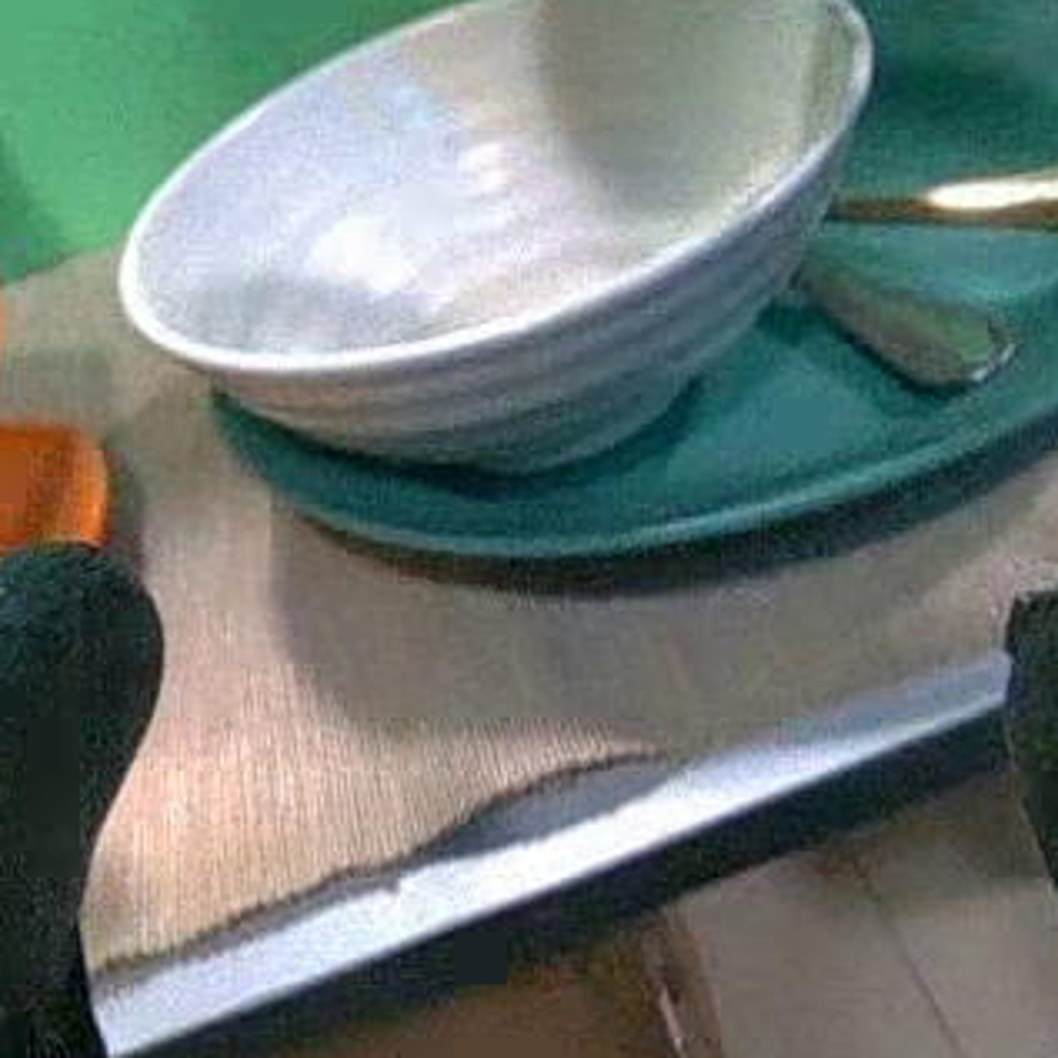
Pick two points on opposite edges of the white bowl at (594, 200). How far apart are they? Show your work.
Physical size ~ 12.3 cm
Edge pixels: (190, 363), (865, 92)
Size in the image = sqrt((865 - 190)**2 + (363 - 92)**2) = 727 px
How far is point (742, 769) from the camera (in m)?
0.22
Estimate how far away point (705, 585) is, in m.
0.24
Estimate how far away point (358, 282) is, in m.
0.31
